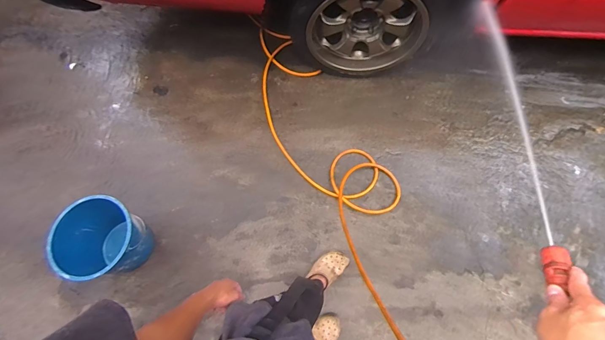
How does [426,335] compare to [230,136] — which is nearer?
[426,335]

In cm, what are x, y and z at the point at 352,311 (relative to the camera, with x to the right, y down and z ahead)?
(20.9, 59.4, 136.6)

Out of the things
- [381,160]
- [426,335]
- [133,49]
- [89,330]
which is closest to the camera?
[89,330]

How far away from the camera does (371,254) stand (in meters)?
1.462

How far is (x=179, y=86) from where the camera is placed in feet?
5.957

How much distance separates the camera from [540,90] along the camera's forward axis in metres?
1.799

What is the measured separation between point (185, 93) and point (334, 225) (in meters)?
1.076

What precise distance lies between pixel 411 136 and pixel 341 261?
75.9 cm

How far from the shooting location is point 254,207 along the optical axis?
1.525m

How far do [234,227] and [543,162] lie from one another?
1.594m

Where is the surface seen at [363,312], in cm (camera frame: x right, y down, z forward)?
(25.4, 59.9, 136.2)

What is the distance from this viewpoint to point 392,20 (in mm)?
1441

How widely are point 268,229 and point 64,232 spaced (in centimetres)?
81.7

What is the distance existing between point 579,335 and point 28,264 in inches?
79.32

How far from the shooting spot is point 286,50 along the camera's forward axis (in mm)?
1780

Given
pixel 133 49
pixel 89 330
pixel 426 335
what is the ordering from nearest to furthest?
pixel 89 330 → pixel 426 335 → pixel 133 49

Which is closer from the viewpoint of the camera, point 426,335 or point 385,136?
point 426,335

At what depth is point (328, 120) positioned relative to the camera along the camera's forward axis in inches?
66.44

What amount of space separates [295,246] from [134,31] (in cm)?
169.3

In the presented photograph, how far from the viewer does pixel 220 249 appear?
146.3cm

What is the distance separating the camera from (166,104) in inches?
69.78

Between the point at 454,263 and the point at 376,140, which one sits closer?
the point at 454,263

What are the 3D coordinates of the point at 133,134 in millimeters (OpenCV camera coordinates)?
(-897, -188, 1728)
